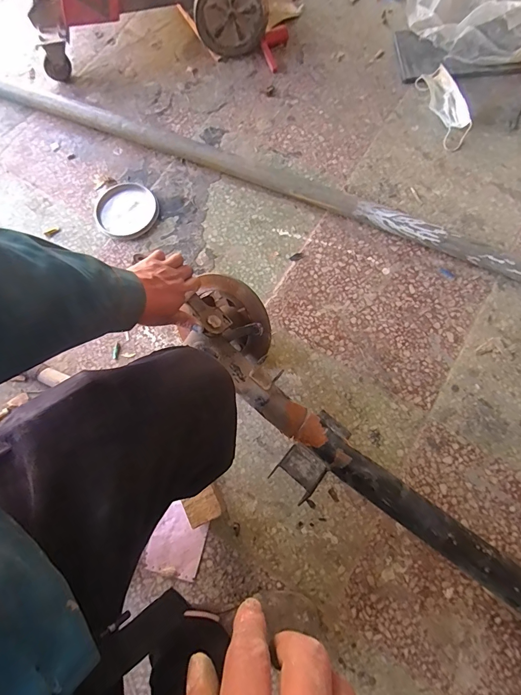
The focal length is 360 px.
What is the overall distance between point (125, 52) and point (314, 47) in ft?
1.743

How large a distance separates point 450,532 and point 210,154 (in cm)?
89.8

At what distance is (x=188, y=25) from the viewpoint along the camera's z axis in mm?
1040

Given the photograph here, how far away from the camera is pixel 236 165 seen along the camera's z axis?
852 millimetres

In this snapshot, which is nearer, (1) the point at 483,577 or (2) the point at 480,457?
(1) the point at 483,577

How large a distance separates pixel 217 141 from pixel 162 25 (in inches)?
17.99

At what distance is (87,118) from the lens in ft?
3.041

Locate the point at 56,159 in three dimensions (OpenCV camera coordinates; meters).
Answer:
(-0.527, -0.487, 0.931)

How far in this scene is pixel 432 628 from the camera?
61.7cm

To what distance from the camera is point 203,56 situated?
39.25 inches

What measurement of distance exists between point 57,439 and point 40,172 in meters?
0.837

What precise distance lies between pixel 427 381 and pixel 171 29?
1184mm

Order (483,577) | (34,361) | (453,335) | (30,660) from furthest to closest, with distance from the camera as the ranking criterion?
(453,335) → (483,577) → (34,361) → (30,660)

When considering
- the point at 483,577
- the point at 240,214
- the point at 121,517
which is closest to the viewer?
the point at 121,517

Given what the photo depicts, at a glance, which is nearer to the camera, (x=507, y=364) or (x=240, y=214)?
(x=507, y=364)

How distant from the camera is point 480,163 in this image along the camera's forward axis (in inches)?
34.50

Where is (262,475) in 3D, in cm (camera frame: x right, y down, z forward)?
(0.3, 24.7, 69.3)

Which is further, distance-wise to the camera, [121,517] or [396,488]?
[396,488]

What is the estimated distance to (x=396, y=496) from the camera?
1.817ft

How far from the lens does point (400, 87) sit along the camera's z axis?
3.120 feet

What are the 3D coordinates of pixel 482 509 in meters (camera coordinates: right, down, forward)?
(0.412, 0.300, 0.666)

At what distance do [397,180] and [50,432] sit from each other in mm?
888

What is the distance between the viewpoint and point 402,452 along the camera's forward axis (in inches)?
27.54
